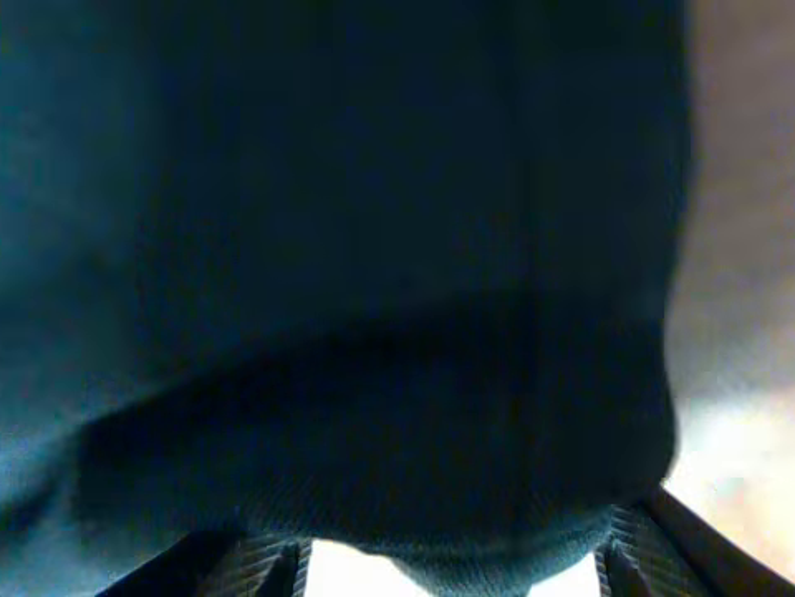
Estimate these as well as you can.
In the tool frame, the up-or-down offset from the tool line to the black fabric at (303, 216) is 2.0 in up.
Laterally, the black fabric at (303, 216) lies away from the gripper tips by 0.7 in to the left.
The camera is separated from the black fabric at (303, 216) by 2.8 in.
